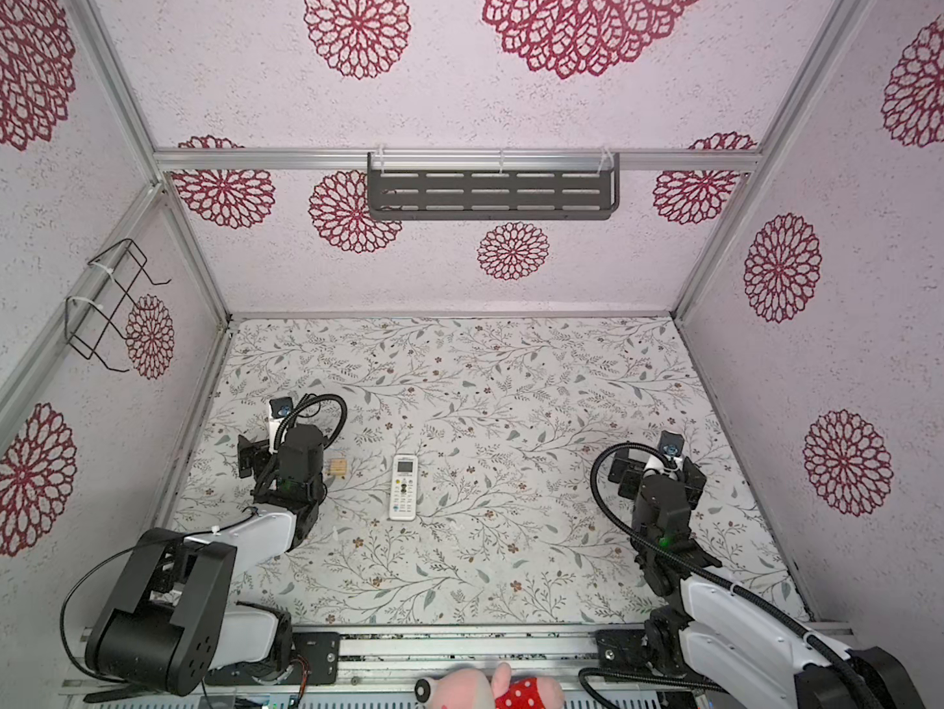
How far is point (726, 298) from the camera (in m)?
1.119
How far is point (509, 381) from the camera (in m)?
1.104
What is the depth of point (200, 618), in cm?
43.3
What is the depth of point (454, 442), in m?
1.004
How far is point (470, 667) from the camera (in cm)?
79.2
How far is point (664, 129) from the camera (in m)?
0.921
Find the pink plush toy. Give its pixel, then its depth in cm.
(459, 687), 67.4 cm
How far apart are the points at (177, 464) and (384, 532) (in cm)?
46.6
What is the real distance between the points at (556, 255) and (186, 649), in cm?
103.3
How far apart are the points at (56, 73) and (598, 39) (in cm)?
85.2
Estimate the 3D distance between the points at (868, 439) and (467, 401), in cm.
68.2
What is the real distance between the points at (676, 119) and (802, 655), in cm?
86.7
